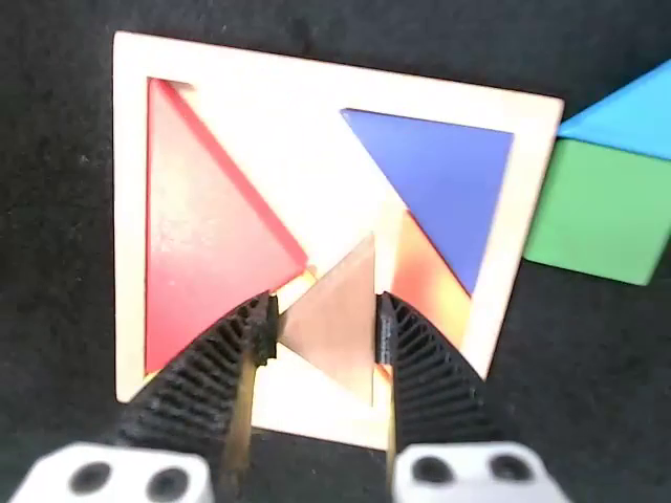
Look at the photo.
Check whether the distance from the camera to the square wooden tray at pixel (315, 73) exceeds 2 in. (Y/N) Y.
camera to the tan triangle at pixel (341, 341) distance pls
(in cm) It's about 12.6 cm away.
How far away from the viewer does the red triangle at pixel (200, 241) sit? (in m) It's roughly 0.155 m from the lens.
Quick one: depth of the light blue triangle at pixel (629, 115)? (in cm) Its depth is about 12.9 cm.
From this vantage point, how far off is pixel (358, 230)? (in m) About 0.150 m.
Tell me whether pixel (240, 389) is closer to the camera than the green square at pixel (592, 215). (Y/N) Y.
